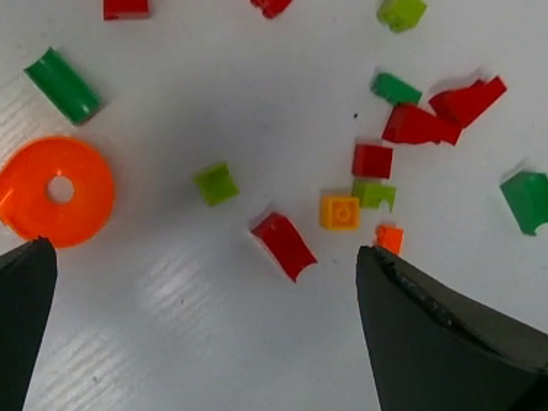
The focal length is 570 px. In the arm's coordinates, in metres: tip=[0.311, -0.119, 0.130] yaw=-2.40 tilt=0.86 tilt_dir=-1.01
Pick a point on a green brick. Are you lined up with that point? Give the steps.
Green brick: pixel (389, 88)
Going straight down, the gripper lands at: (163, 214)
Gap right in the picture ≈ 0.110 m
Gap up in the picture ≈ 0.062 m
Picture right, in the arm's axes = (cos(yaw), sin(yaw)) = (cos(-2.40), sin(-2.40)) = (-0.737, -0.675)
Picture up, in the arm's axes = (-sin(yaw), cos(yaw)) = (0.675, -0.737)
Move = gap right × picture right + gap up × picture up = 0.110 × (-0.737, -0.675) + 0.062 × (0.675, -0.737) = (-0.039, -0.120) m
New position = tip + move = (0.311, -0.119) + (-0.039, -0.120) = (0.272, -0.239) m
Distance to move = √((-0.039)² + (-0.120)²) = 0.126 m
Lined up (within 0.02 m)? 0.126 ≥ 0.02, so no
